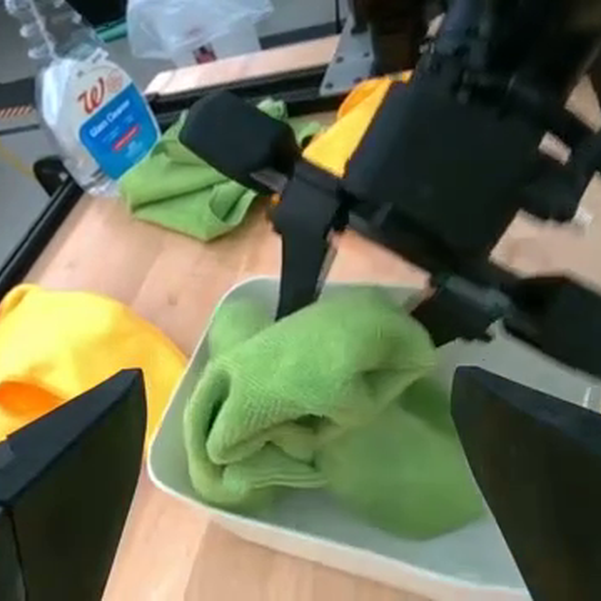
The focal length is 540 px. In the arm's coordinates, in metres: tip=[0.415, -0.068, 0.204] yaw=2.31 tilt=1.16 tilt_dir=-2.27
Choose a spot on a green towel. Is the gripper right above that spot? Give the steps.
Green towel: pixel (318, 409)
Where the gripper would land: below the image
Error right in the image ≈ -0.008 m
Error up in the image ≈ 0.059 m
Image right, in the arm's axes = (cos(yaw), sin(yaw)) = (cos(2.31), sin(2.31)) = (-0.674, 0.739)
Image up, in the arm's axes = (-sin(yaw), cos(yaw)) = (-0.739, -0.674)
Move = error right · image right + error up · image up = -0.008 · (-0.674, 0.739) + 0.059 · (-0.739, -0.674) = (-0.038, -0.046) m
Target = tip + move = (0.415, -0.068) + (-0.038, -0.046) = (0.377, -0.114) m
Length of the move = √((-0.038)² + (-0.046)²) = 0.060 m
Lined up (within 0.02 m)? 0.060 ≥ 0.02, so no
